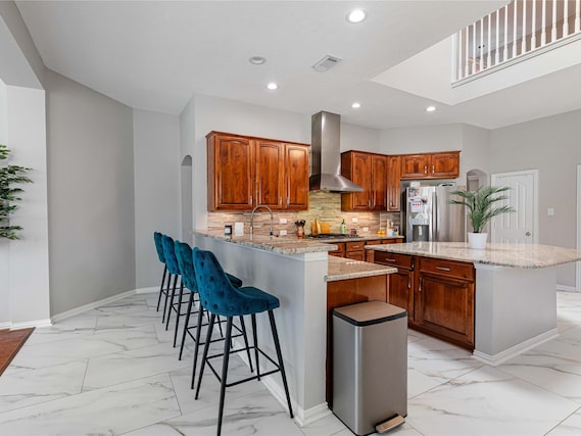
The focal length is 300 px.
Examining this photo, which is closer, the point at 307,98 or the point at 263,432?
the point at 263,432

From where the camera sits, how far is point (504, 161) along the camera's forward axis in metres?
5.92

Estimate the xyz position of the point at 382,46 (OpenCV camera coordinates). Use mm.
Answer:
(890, -1674, 2990)

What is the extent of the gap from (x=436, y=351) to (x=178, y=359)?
7.75 ft

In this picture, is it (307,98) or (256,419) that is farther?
(307,98)

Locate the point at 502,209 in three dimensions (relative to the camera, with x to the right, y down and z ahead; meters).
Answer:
(2.18, -0.08, 3.22)

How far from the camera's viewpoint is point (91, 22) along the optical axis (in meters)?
2.54

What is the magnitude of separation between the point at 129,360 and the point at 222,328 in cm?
93

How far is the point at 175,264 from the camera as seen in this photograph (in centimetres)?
296

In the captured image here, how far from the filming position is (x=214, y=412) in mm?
1952

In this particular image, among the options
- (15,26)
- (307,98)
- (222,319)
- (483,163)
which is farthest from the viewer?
(483,163)

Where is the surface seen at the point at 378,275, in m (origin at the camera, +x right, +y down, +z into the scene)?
(0.60, 0.40, 2.11)

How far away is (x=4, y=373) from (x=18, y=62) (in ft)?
8.98

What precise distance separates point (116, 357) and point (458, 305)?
316 centimetres

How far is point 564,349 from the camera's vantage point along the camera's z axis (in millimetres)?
2948

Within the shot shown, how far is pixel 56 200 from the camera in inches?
139

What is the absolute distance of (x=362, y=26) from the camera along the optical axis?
2.66 m

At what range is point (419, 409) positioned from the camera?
6.66 feet

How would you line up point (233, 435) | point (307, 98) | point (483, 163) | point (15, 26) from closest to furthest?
point (233, 435), point (15, 26), point (307, 98), point (483, 163)

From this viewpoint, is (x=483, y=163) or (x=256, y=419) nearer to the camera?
(x=256, y=419)

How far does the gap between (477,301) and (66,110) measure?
497cm

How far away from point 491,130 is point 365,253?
3.77 m

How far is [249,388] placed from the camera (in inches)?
87.8
